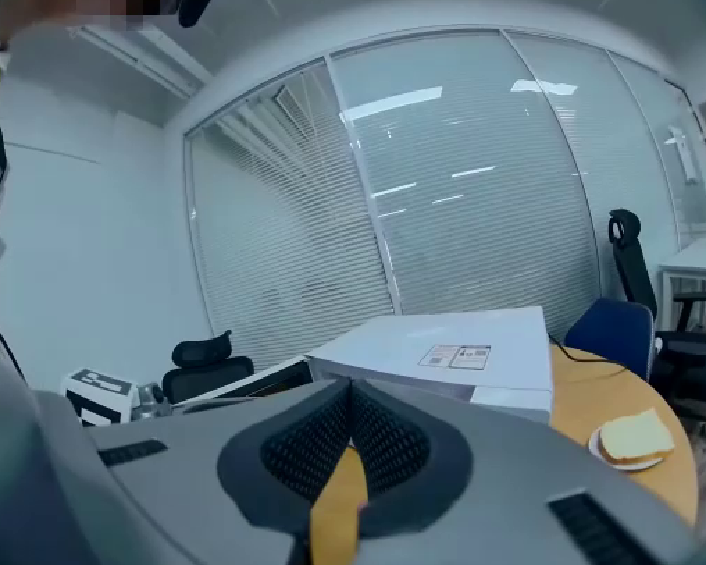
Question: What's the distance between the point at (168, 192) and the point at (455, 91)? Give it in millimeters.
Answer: 1933 millimeters

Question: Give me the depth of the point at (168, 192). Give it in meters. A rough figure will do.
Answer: 1.14 meters

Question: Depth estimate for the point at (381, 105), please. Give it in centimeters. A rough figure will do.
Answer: 87 centimeters

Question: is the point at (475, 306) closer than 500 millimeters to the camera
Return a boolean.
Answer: false

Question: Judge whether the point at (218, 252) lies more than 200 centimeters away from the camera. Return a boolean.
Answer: false

